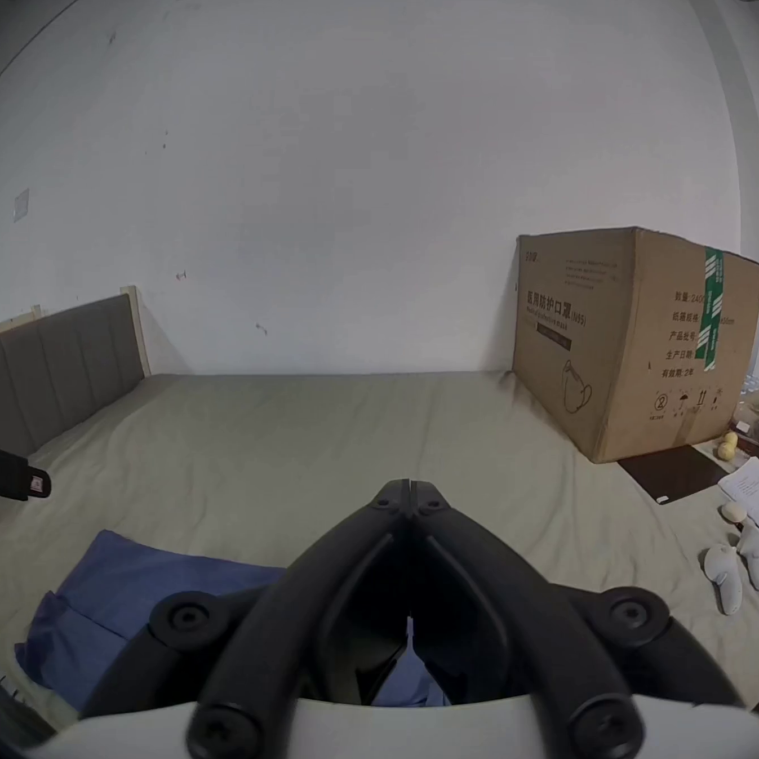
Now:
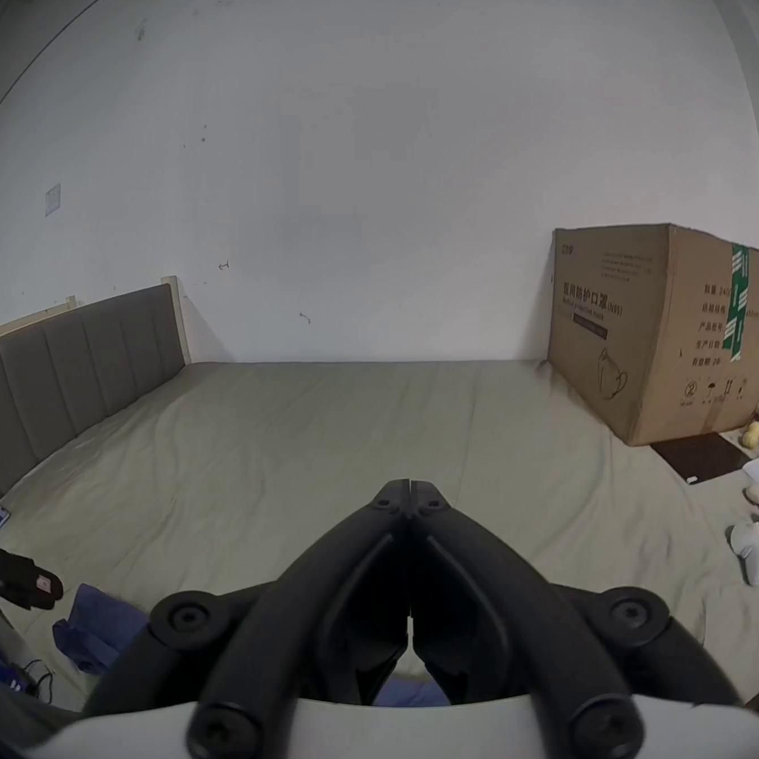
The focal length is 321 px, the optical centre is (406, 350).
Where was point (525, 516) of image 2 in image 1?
hidden
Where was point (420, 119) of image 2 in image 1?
[381, 124]
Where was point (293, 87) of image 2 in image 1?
[256, 92]
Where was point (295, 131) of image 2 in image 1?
[255, 137]
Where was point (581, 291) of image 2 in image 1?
[544, 300]
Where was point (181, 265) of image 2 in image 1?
[140, 274]
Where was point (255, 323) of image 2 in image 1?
[213, 334]
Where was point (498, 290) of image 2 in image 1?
[460, 299]
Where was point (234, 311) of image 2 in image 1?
[192, 322]
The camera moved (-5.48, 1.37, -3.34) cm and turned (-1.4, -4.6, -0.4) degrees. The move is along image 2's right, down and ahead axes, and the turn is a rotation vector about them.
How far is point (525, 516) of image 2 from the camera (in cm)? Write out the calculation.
Match in image 1: hidden, so can't triangulate
Depth ≈ 45.6 cm
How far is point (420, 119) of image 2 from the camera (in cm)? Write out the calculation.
Match in image 1: (381, 124)
Lens distortion: too large to triangulate
Depth ≈ 93.5 cm
